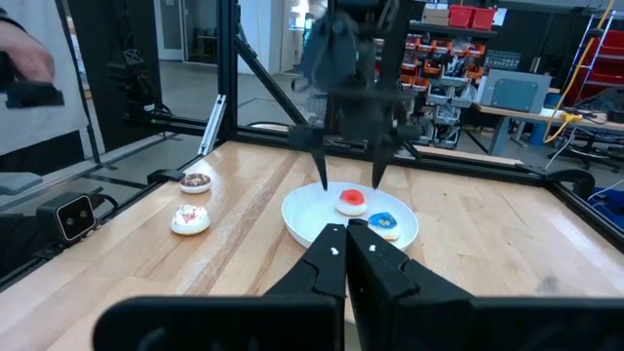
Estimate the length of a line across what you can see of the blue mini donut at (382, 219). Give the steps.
Real size ≈ 3.9 cm
Edge pixels: (369, 220), (396, 220)
Apparent size = 396 - 369 = 27 px
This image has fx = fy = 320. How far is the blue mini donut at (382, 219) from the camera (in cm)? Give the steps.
Depth = focal length × real size / apparent size = 320 × 3.9 / 27 = 46.2 cm
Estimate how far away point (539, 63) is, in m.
3.237
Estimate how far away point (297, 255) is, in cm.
38.8
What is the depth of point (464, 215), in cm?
52.1
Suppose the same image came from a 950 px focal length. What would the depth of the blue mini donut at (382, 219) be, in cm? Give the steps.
Depth = focal length × real size / apparent size = 950 × 3.9 / 27 = 137.2 cm
